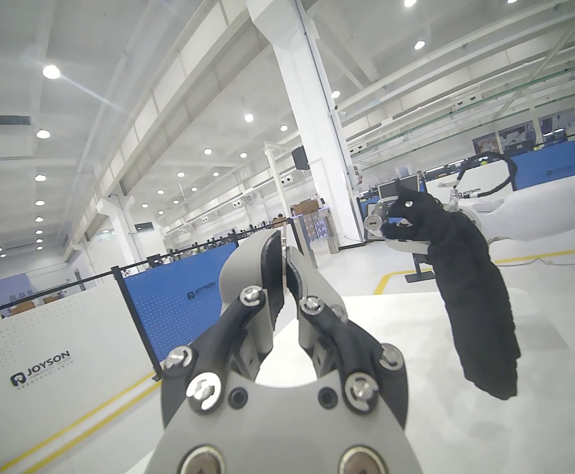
depth reading for the spot at pixel <406, 46>: 3.82 m
the spot at pixel <310, 142> camera distance: 4.48 m
camera depth of the spot at pixel <105, 151>: 5.49 m
farther from viewpoint the spot at pixel <475, 207> vs the spot at pixel <424, 93>: The spot at pixel <424, 93>
distance from camera to the spot at pixel <369, 133>: 5.32 m
